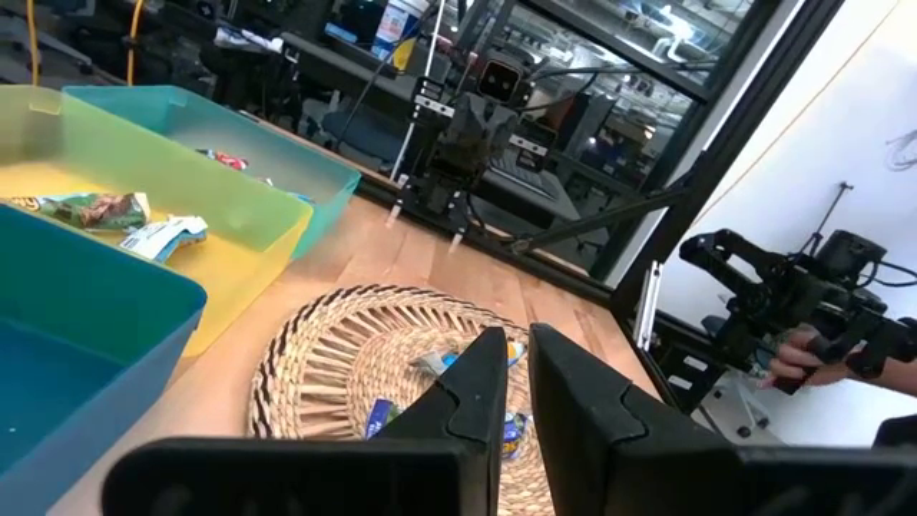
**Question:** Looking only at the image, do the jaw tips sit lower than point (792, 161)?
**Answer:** yes

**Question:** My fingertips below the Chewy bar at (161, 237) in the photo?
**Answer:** yes

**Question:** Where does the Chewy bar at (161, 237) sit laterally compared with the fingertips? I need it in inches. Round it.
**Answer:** left 9

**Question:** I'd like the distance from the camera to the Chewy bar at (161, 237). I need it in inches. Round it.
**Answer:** 13

